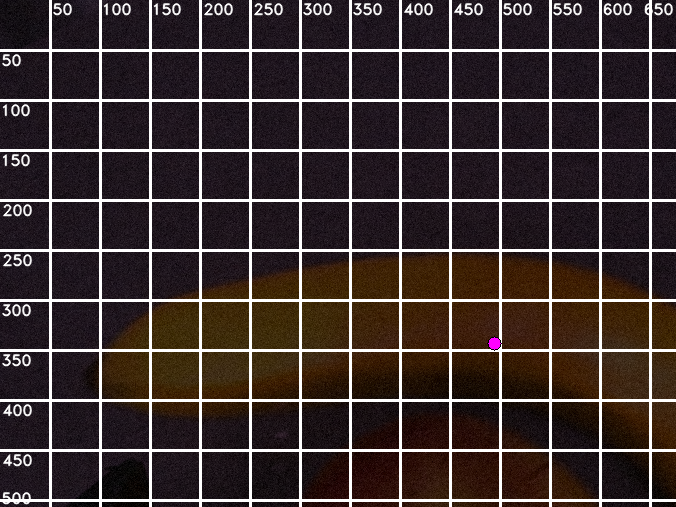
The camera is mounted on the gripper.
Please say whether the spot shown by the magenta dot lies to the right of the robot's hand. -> yes
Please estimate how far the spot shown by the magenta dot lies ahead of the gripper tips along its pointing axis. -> 84 mm
